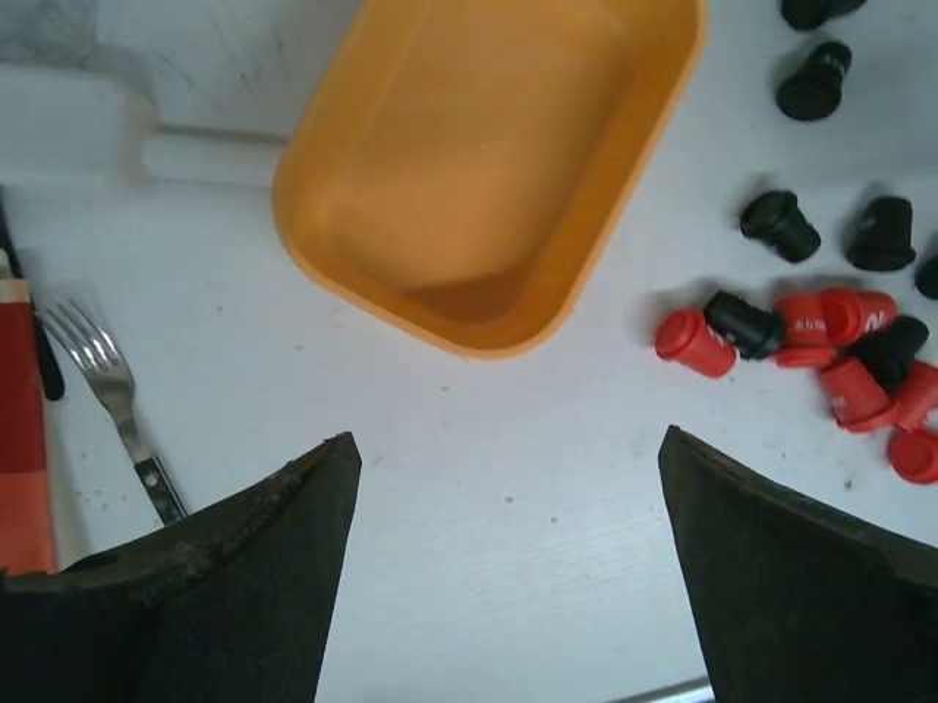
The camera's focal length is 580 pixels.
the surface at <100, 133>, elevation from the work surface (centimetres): 4.1
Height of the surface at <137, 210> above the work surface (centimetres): 0.0
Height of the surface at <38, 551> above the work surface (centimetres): 2.7
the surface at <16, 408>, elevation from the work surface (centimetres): 2.3
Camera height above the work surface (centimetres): 35.4
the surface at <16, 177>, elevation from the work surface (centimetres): 3.8
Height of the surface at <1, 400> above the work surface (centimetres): 2.2
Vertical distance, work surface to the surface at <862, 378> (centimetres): 2.5
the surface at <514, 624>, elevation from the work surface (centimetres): 0.0
